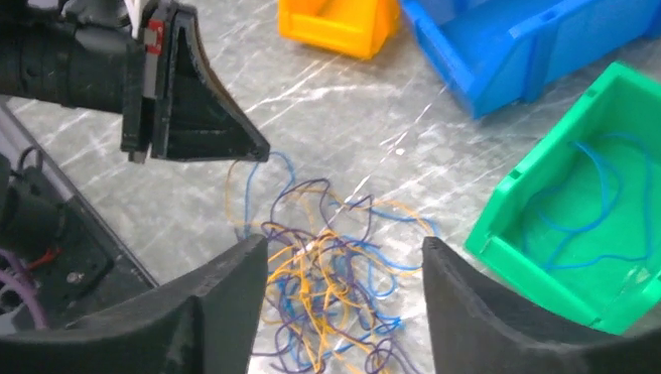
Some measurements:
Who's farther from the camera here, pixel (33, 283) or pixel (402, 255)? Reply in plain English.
Probably pixel (33, 283).
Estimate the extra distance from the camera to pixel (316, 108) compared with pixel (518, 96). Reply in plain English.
Roughly 73 mm farther from the camera.
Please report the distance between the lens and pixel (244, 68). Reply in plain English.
That's 537 mm.
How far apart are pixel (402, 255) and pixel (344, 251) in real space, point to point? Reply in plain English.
roughly 55 mm
